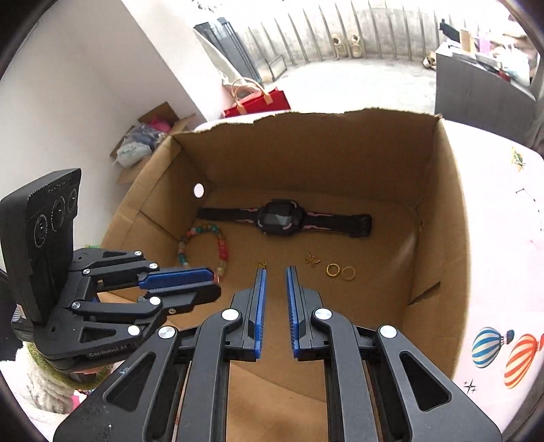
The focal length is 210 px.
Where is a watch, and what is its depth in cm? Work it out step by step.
Pixel: (280, 217)
Edge pixels: (284, 199), (284, 235)
Apparent size = 235 - 199 = 36 px
True size ~ 3.8 cm
Depth = focal length * true size / apparent size = 210 * 3.8 / 36 = 22.2 cm
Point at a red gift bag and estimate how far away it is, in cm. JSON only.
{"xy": [274, 100], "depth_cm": 90.2}
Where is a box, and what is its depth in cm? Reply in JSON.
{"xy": [388, 165], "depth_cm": 15.4}
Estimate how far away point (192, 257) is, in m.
0.259
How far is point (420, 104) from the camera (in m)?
0.835
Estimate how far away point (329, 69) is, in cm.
133.2
